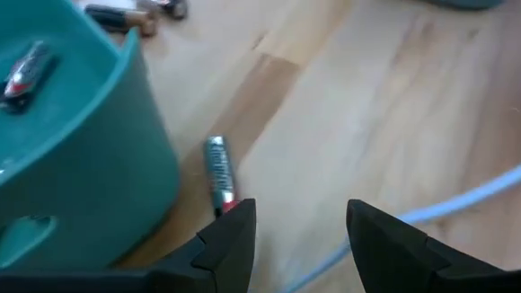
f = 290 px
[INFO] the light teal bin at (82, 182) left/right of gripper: Left.
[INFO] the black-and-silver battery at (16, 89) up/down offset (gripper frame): Up 3.9 centimetres.
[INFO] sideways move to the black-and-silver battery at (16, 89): Left 16.0 centimetres.
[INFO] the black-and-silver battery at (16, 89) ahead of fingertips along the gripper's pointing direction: 7.4 centimetres.
